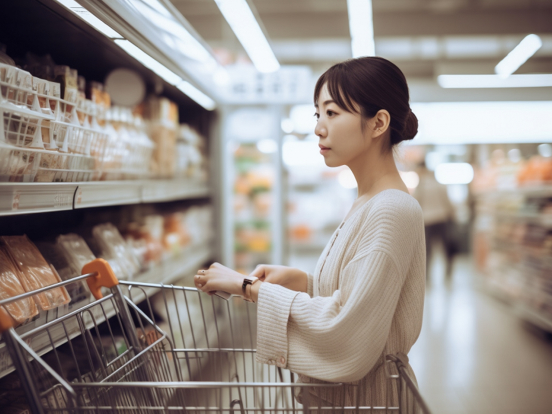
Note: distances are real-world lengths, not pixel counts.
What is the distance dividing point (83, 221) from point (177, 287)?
4.20 ft

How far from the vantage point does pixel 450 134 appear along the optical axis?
15.3ft

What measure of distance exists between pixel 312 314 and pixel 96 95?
1423 mm

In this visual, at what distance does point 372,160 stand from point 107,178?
4.08ft

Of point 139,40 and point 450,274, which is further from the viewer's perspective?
point 450,274

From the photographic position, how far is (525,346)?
4409mm

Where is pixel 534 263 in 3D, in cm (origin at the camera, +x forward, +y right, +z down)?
(504, 271, 59)

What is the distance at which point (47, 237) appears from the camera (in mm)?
2053

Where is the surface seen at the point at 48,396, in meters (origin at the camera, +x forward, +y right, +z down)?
(1.28, -0.62, 0.52)

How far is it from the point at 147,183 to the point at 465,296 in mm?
5687

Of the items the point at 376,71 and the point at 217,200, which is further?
the point at 217,200

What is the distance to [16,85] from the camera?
4.19ft

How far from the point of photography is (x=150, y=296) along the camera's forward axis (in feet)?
9.57

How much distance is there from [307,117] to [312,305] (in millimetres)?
3755

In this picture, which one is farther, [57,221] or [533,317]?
[533,317]

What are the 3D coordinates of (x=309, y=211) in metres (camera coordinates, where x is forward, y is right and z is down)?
(6.43, 0.45, 0.07)

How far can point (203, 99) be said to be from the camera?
3635mm

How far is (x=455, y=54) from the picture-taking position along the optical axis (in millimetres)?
9971

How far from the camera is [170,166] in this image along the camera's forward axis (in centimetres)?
304

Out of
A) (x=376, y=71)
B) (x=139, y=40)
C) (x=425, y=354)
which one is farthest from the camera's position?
(x=425, y=354)

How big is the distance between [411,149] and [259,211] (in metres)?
8.15

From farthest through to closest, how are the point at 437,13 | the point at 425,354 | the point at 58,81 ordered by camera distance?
1. the point at 437,13
2. the point at 425,354
3. the point at 58,81

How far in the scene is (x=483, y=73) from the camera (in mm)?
9994
